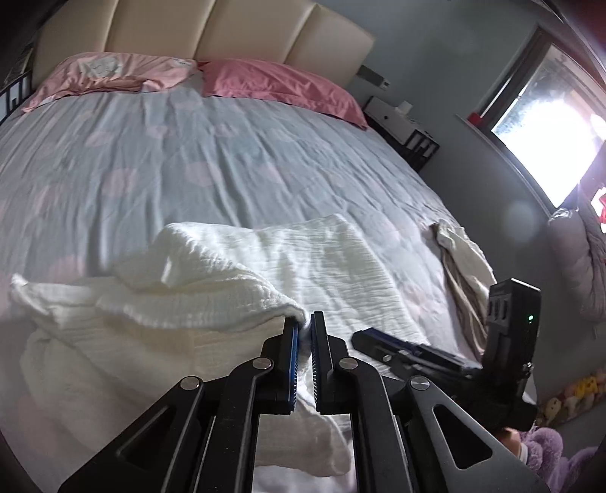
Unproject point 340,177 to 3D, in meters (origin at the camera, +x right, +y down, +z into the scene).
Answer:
(0.084, -0.176, 0.501)

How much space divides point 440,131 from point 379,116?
0.502 metres

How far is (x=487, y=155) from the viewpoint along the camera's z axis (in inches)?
43.35

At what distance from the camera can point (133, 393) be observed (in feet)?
0.422

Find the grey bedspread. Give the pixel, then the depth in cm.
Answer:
[212, 152], 38.0 cm

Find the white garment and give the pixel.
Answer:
(212, 300)

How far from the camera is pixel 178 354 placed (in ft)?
0.507

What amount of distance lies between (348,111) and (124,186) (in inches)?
36.13

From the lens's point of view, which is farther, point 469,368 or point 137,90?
point 137,90

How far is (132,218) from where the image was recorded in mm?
242

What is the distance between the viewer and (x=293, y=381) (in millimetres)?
72

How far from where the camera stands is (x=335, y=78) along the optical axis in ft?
3.533

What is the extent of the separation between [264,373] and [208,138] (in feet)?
1.535

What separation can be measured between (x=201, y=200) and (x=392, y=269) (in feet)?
1.062

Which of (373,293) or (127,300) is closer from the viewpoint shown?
(127,300)

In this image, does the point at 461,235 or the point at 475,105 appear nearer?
the point at 461,235

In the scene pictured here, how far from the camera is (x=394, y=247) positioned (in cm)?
41.7

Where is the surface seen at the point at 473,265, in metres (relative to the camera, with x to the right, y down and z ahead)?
(0.429, 0.023, 0.474)

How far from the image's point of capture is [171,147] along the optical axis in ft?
1.141
